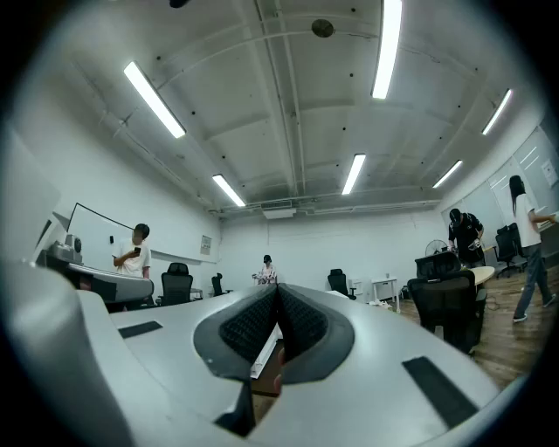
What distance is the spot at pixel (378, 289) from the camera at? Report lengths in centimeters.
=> 303.8 centimeters
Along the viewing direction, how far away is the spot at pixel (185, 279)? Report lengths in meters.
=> 1.832 meters
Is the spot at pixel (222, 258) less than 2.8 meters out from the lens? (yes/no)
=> no
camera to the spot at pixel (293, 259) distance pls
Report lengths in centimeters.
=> 388.8 centimeters
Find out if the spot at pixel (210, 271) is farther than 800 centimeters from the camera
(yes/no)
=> no
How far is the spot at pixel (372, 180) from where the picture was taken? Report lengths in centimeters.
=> 369.0 centimeters
